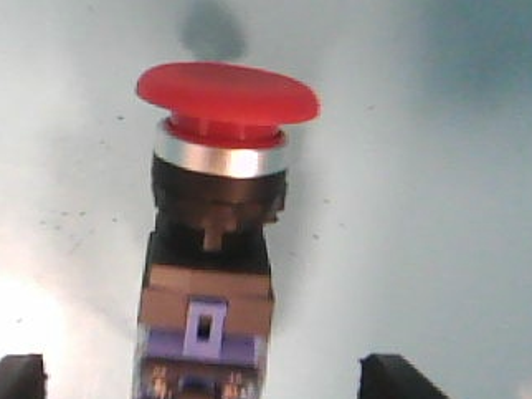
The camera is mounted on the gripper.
What would a ruler say the round domed red-capped push button at (232, 105) is, lengthwise, in inches? Number only.
1.4

